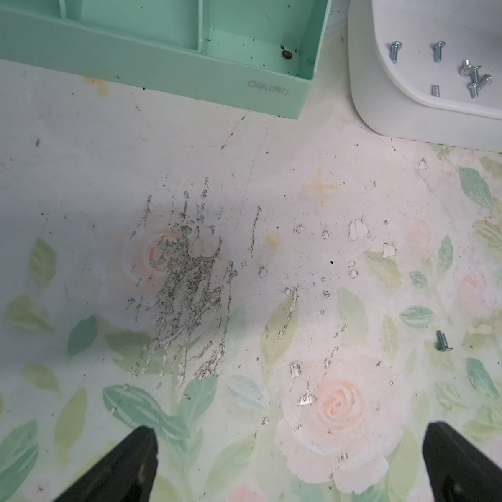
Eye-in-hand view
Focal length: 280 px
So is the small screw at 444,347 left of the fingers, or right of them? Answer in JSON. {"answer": "right"}
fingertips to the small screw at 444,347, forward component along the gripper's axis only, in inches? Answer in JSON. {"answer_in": 5.6}
